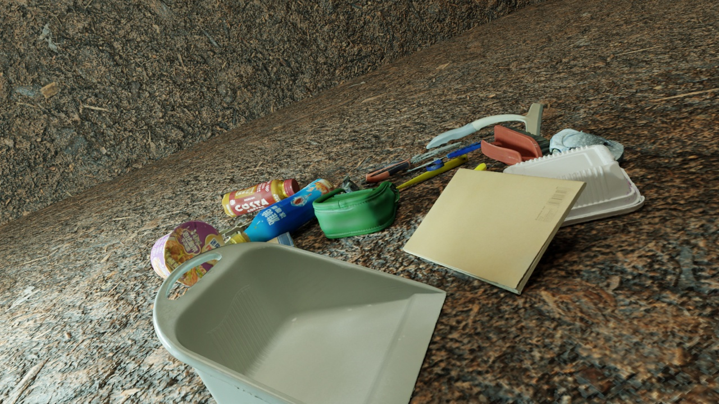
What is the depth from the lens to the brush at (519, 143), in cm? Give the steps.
Opposite edges: (481, 140), (540, 157)
Physical size across the view ≈ 10.2 cm
Size in pixels = √((540 − 481)² + (157 − 140)²) = 61 px
Focal length ≈ 520 px
Distance from the camera = focal length × physical size ÷ size in pixels = 520 × 10.2 ÷ 61 = 87.0 cm
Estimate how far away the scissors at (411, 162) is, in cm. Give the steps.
Opposite edges: (365, 180), (460, 144)
Physical size across the view ≈ 20.2 cm
Size in pixels = √((460 − 365)² + (180 − 144)²) = 102 px
Distance from the camera = focal length × physical size ÷ size in pixels = 520 × 20.2 ÷ 102 = 103.0 cm
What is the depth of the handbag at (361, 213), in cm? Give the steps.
Opposite edges: (313, 210), (399, 197)
Physical size across the view ≈ 14.6 cm
Size in pixels = √((399 − 313)² + (210 − 197)²) = 87 px
Distance from the camera = focal length × physical size ÷ size in pixels = 520 × 14.6 ÷ 87 = 87.3 cm
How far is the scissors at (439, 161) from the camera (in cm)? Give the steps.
Opposite edges: (406, 172), (479, 141)
Physical size across the view ≈ 15.0 cm
Size in pixels = √((479 − 406)² + (172 − 141)²) = 79 px
Distance from the camera = focal length × physical size ÷ size in pixels = 520 × 15.0 ÷ 79 = 98.7 cm
